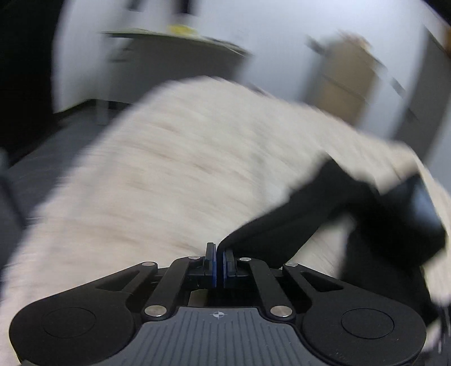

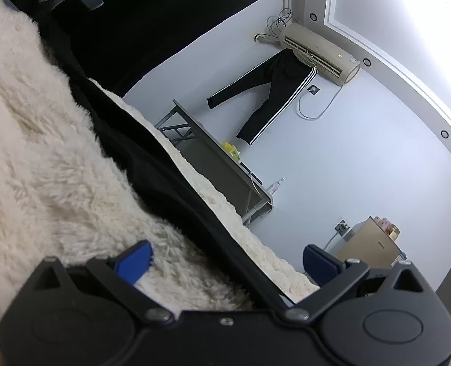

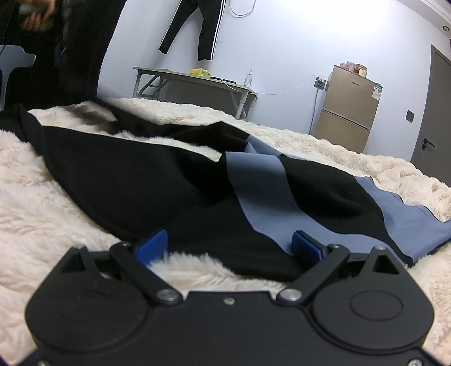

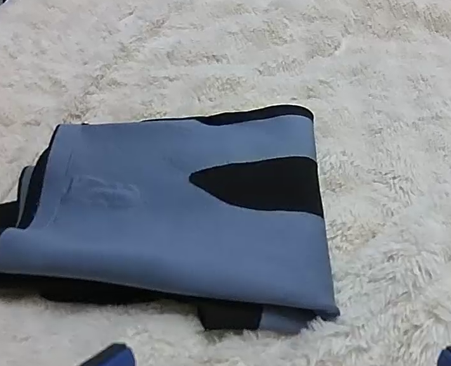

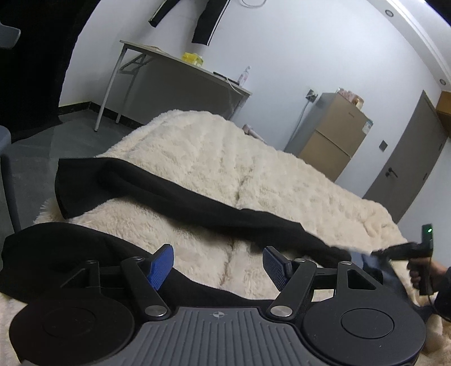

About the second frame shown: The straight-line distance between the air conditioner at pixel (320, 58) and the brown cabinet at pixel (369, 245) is 1696 mm.
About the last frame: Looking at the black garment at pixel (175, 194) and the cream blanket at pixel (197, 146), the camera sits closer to the black garment.
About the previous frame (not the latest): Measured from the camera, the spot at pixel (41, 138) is 408 mm away.
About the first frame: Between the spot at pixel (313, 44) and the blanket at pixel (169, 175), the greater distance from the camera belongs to the spot at pixel (313, 44).
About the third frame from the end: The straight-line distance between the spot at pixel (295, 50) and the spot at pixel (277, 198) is 1762 mm.
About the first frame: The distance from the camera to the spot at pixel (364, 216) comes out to 239 mm.
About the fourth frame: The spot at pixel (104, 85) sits 479 mm from the camera.
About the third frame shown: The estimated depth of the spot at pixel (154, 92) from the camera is 1721 mm.
